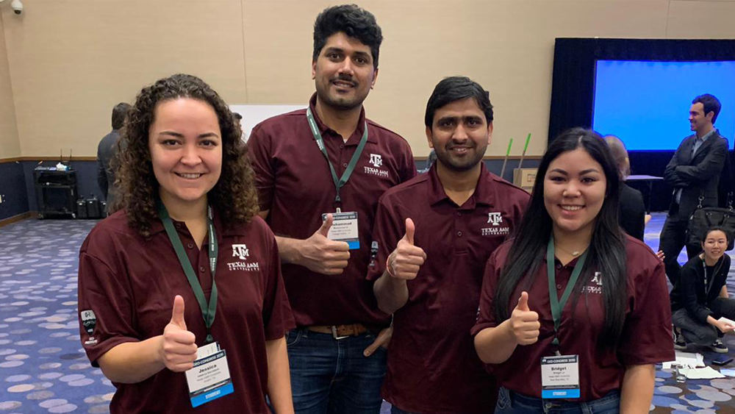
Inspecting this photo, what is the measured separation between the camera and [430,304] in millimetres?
1543

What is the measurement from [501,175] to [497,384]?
7367mm

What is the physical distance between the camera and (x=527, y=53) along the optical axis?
8.45 metres

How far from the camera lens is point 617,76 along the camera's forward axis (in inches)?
327

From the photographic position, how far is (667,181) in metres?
4.54

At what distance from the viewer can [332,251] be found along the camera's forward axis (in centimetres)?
152

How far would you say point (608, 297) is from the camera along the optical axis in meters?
1.36

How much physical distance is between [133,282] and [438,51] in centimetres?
795

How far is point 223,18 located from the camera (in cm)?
797

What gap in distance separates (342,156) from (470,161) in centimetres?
45

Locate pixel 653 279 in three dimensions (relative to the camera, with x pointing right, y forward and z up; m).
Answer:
(0.81, 1.38, -0.20)

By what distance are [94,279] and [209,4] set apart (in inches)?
311

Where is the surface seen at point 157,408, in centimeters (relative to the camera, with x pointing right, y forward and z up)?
(-49, 114, -47)

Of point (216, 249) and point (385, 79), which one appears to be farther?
point (385, 79)

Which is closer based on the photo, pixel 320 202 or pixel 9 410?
pixel 320 202

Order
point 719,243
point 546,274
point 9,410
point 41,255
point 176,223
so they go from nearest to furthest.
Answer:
point 176,223
point 546,274
point 9,410
point 719,243
point 41,255

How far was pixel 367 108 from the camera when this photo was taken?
837 centimetres

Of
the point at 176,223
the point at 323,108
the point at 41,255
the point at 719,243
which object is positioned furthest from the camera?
the point at 41,255

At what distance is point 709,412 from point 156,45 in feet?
27.6

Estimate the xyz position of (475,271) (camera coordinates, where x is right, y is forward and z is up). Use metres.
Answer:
(0.34, 1.56, -0.21)

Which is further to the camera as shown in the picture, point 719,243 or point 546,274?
point 719,243

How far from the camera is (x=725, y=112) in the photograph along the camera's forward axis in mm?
8422

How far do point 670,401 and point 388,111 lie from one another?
6.36m
